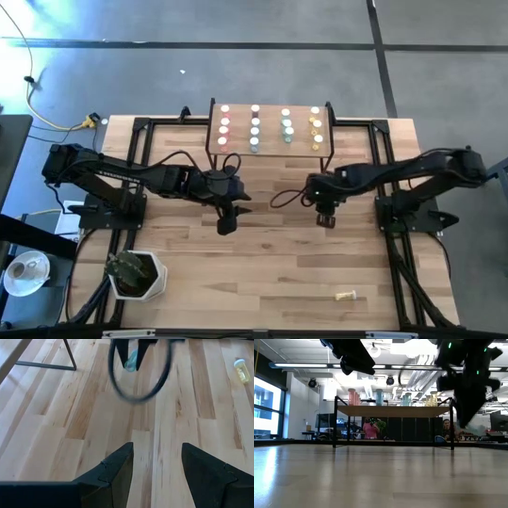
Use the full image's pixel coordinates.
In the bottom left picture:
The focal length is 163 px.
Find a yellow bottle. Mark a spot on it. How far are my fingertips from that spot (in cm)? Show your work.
Where the fingertips would meet: at (161, 450), depth ≈ 11.0 cm
Yellow bottle: at (242, 370), depth ≈ 41.8 cm
Forward = object depth - fingertip depth = 41.8 - 11.0 = 30.8 cm
Right of the fingertips ≈ 24.2 cm
Down from the fingertips ≈ -15.5 cm
Distance = √(forward² + right² + down²) = √(30.8² + 24.2² + (-15.5)²) = 42.1 cm
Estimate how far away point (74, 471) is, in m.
0.28
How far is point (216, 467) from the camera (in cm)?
7.1
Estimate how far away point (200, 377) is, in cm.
40.6
